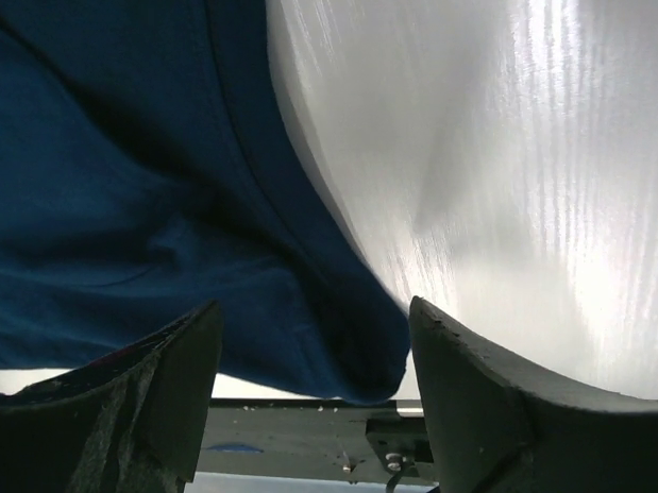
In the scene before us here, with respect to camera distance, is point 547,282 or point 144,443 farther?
point 547,282

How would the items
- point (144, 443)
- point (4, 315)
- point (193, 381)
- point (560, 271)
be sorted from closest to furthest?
point (144, 443)
point (193, 381)
point (560, 271)
point (4, 315)

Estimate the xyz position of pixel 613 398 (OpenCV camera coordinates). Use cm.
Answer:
(4.6, 2.4, 6.6)

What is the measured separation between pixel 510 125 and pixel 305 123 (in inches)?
2.40

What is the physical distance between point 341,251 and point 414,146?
52mm

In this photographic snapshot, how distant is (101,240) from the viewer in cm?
17.8

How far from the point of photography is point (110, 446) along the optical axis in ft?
0.219

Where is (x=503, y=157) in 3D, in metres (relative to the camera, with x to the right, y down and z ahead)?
(0.053, -0.027, 0.128)

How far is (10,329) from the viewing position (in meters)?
0.248

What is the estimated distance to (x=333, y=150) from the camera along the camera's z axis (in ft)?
0.445

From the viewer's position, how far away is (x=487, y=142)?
0.125 meters

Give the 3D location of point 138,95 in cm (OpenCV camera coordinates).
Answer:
(-6.1, -4.8, 13.2)

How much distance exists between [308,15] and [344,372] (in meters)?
0.145

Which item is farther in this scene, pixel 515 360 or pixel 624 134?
pixel 624 134

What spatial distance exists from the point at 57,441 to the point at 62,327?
204 mm

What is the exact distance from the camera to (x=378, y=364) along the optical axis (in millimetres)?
195

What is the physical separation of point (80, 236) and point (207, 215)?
63 mm

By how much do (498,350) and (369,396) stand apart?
0.363 ft

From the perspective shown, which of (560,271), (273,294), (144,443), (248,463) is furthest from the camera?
(248,463)

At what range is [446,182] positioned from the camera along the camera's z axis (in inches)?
5.39

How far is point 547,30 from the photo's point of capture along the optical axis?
10.2 cm

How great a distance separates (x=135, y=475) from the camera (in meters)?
0.076

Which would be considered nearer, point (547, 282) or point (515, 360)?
point (515, 360)
